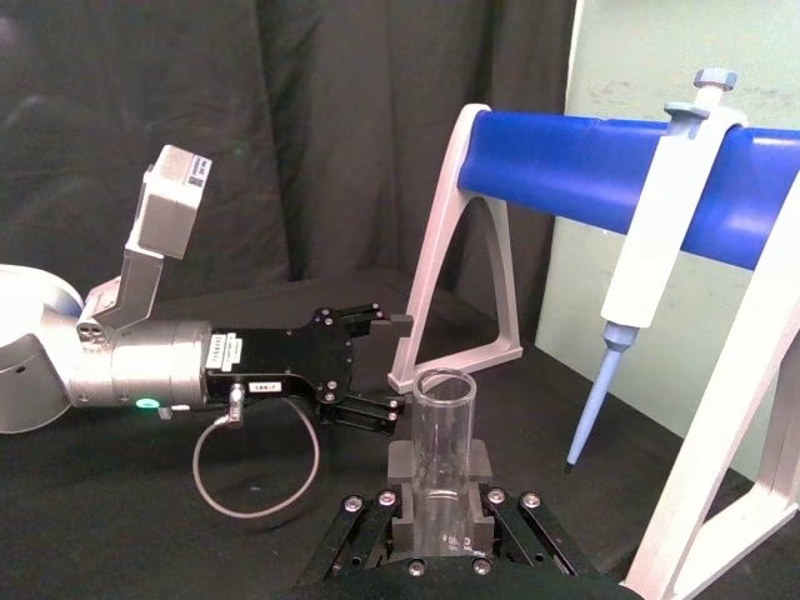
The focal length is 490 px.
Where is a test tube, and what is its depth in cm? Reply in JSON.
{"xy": [443, 390], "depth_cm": 14.2}
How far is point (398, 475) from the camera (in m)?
0.146
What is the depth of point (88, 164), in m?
0.624
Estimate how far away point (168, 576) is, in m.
0.317
